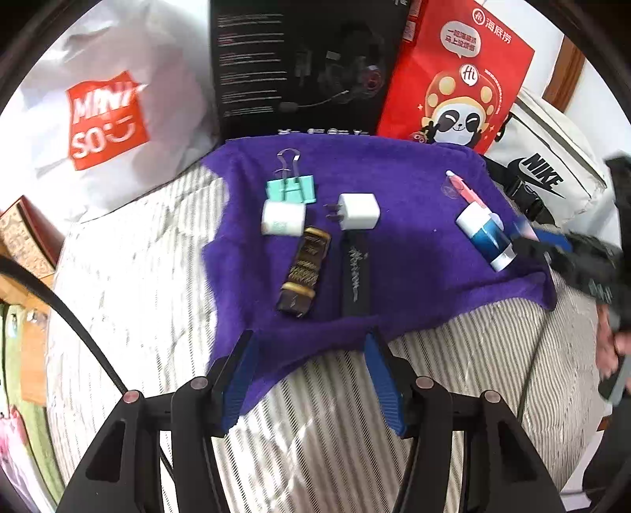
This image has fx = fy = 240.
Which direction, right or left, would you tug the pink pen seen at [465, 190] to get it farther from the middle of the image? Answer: right
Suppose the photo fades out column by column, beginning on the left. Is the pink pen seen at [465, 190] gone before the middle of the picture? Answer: no
